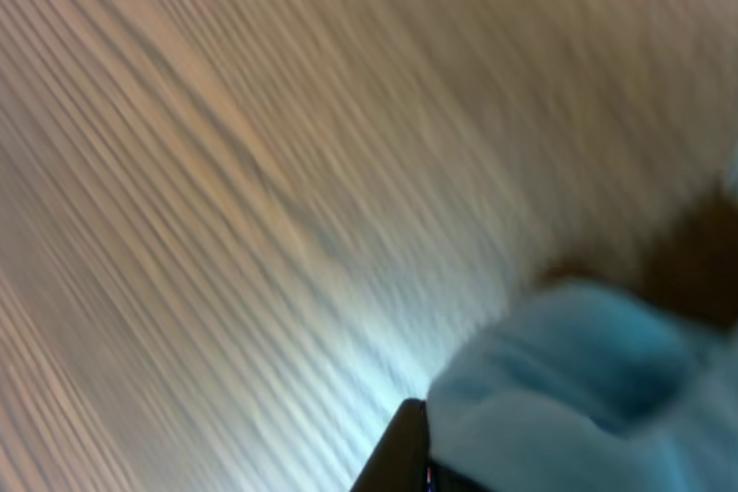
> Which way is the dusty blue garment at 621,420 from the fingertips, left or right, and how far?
4.5 cm right.
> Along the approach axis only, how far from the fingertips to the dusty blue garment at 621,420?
1.8 cm.
